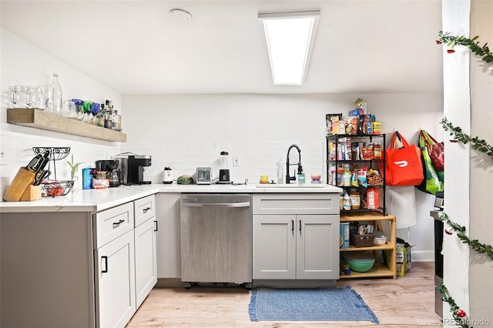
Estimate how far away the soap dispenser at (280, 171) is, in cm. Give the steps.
Edge pixels: (280, 159), (280, 184)
Actual size ≈ 27.9 cm
Size in the image = 184 - 159 = 25 px
Focal length ≈ 280 px
Distance = focal length * actual size / size in the image = 280 * 27.9 / 25 = 312.5 cm
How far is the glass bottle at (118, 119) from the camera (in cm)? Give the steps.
Edge pixels: (117, 110), (117, 130)
Actual size ≈ 21.5 cm
Size in the image = 130 - 110 = 20 px
Distance = focal length * actual size / size in the image = 280 * 21.5 / 20 = 301.0 cm
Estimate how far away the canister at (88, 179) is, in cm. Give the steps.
Edge pixels: (87, 167), (87, 189)
Actual size ≈ 20.4 cm
Size in the image = 189 - 167 = 22 px
Distance = focal length * actual size / size in the image = 280 * 20.4 / 22 = 259.6 cm
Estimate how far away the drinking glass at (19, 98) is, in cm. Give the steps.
Edge pixels: (19, 85), (19, 107)
Actual size ≈ 14.6 cm
Size in the image = 107 - 85 = 22 px
Distance = focal length * actual size / size in the image = 280 * 14.6 / 22 = 185.8 cm
